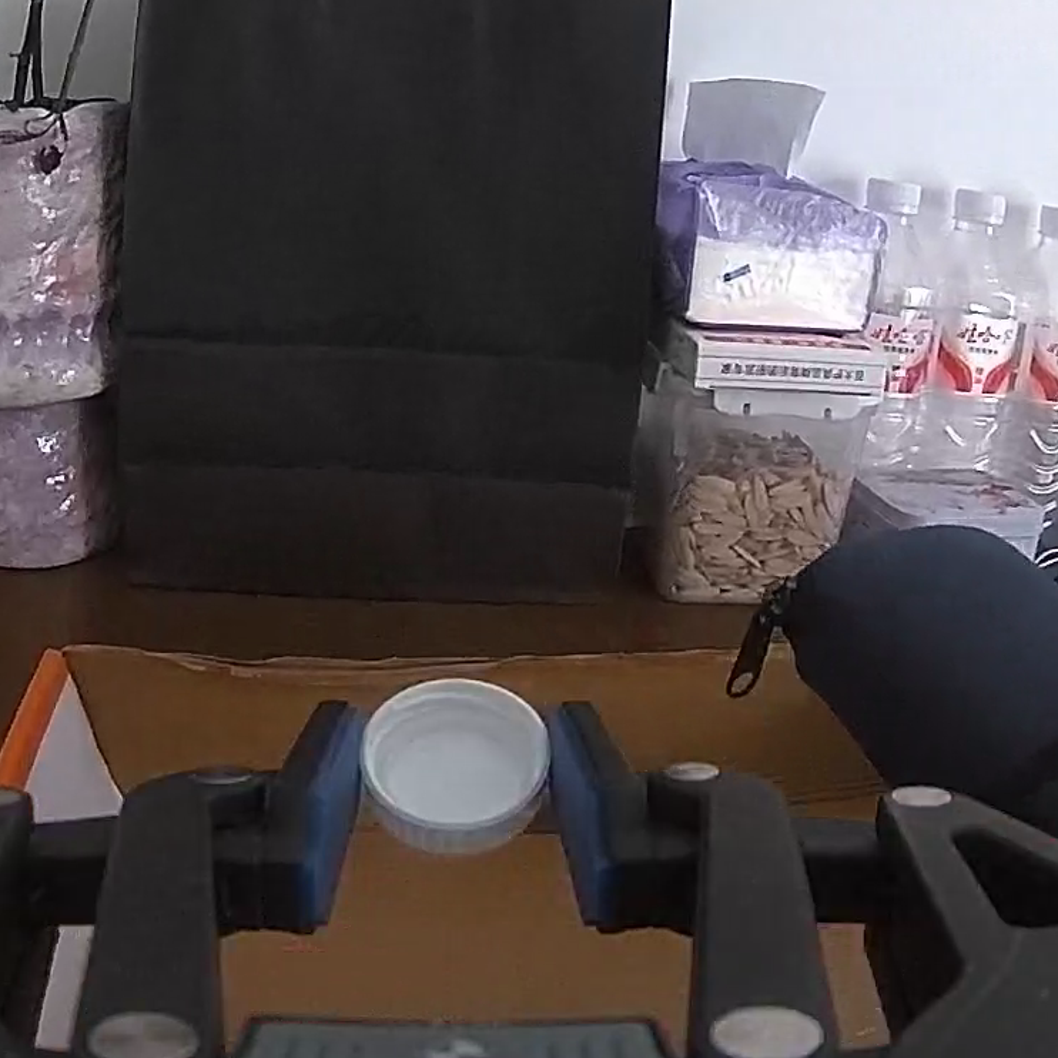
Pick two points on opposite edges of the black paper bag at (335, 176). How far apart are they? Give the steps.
Physical span ≈ 24.4 cm
Edges: (129, 163), (653, 196)
Apparent span = √((653 - 129)² + (196 - 163)²) = 525 px
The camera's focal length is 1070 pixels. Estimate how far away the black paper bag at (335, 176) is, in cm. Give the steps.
Depth = focal length · physical span / apparent span = 1070 · 24.4 / 525 = 49.7 cm
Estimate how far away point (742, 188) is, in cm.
45.7
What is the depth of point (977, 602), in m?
0.174
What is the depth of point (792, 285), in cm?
47.5
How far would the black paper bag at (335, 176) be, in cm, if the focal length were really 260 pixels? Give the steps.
Depth = focal length · physical span / apparent span = 260 · 24.4 / 525 = 12.1 cm
